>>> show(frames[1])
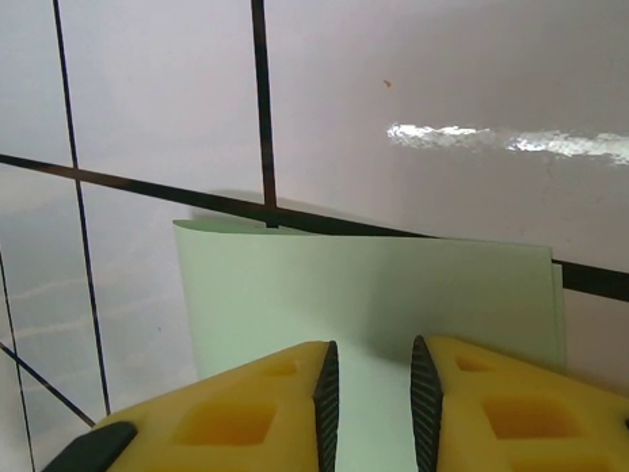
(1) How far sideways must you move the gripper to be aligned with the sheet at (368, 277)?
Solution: left by 0.002 meters
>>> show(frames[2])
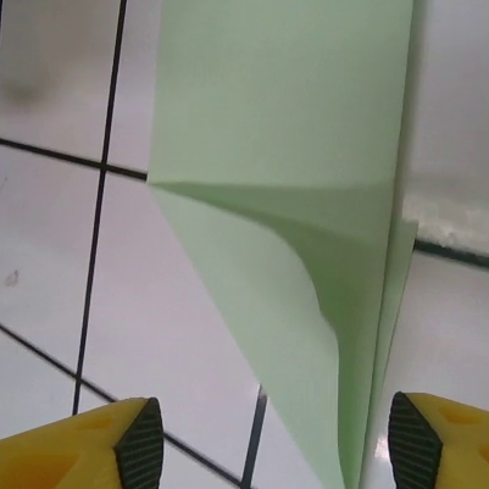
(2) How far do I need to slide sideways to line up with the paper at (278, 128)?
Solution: right by 0.002 meters
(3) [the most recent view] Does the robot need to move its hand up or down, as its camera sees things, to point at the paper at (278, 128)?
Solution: up
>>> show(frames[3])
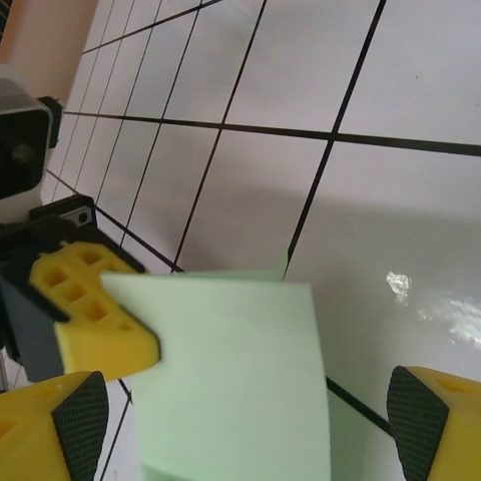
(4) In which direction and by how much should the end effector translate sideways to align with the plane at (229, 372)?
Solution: left by 0.006 meters
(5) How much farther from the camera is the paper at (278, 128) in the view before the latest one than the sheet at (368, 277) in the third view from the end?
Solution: 0.058 meters
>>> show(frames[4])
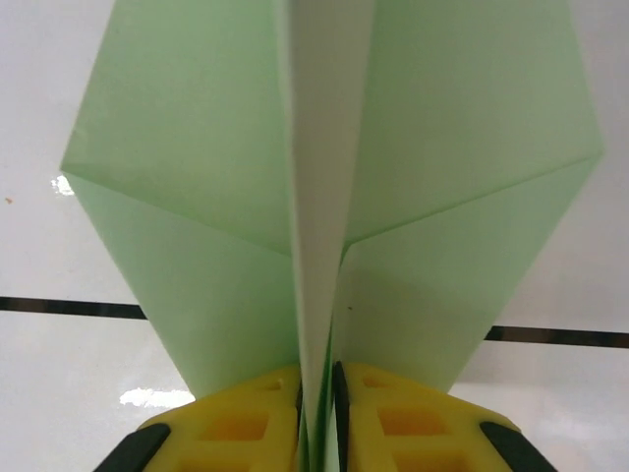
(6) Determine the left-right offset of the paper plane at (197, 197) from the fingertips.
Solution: left by 0.029 meters
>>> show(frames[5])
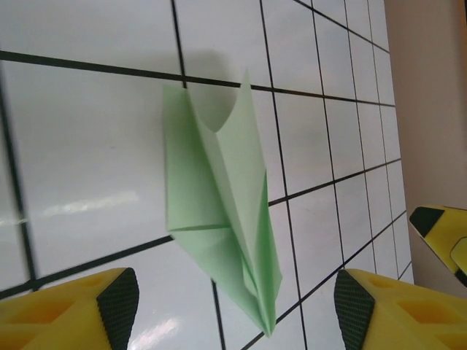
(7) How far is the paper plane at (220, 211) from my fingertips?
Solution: approx. 0.114 meters
